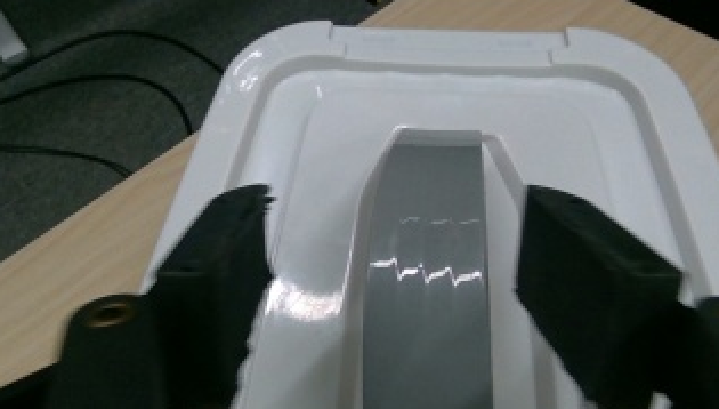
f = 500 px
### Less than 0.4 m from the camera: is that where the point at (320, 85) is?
Yep.

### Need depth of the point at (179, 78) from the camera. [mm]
1308 mm.

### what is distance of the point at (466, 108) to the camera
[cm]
18.6 cm.

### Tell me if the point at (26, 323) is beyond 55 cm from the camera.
Nope.

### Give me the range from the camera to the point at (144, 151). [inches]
46.3 in.

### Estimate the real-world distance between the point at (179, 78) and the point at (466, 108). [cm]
127.2 cm.

